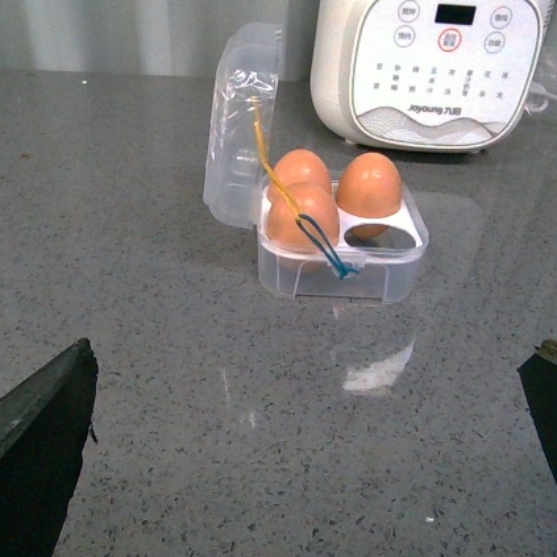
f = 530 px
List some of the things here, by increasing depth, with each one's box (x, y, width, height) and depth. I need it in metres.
brown egg: [266, 182, 74, 70]; 0.289 m
yellow and blue string: [252, 99, 106, 180]; 0.291 m
clear plastic egg container: [204, 24, 225, 279]; 0.295 m
brown egg: [336, 153, 67, 88]; 0.326 m
brown egg: [267, 149, 65, 52]; 0.330 m

